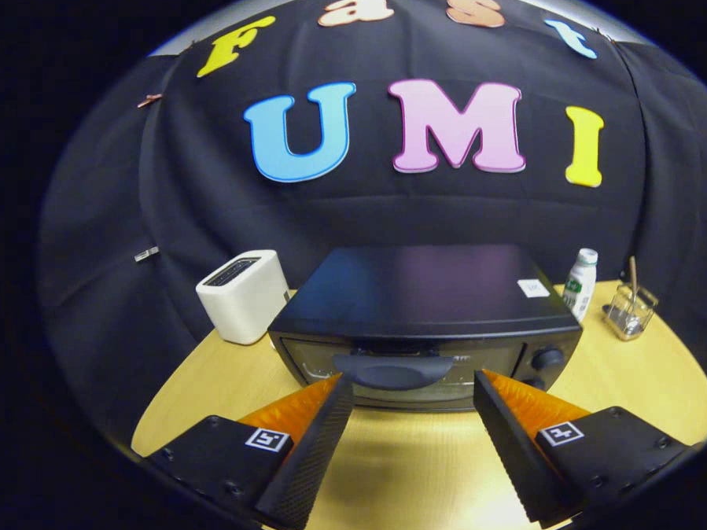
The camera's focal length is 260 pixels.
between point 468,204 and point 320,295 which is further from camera point 468,204
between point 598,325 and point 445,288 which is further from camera point 598,325
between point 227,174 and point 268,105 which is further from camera point 227,174
